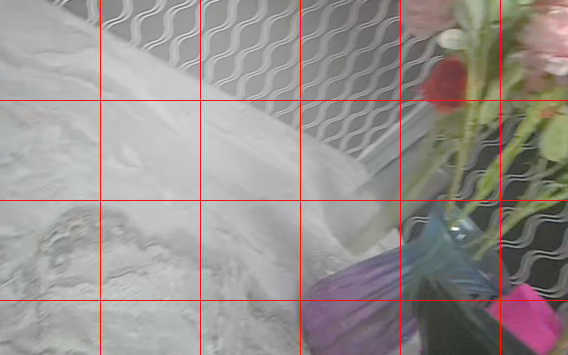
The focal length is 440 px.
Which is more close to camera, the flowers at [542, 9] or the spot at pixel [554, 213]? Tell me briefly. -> It looks like the flowers at [542, 9] is nearer.
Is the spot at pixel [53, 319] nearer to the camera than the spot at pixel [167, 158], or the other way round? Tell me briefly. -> Closer: the spot at pixel [53, 319]
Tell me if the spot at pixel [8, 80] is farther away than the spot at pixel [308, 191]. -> no
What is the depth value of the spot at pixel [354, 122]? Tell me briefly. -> Maybe 1.037 meters.
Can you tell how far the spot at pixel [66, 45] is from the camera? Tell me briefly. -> Approximately 0.546 meters.
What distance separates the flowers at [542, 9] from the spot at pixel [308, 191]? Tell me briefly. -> About 0.477 meters.
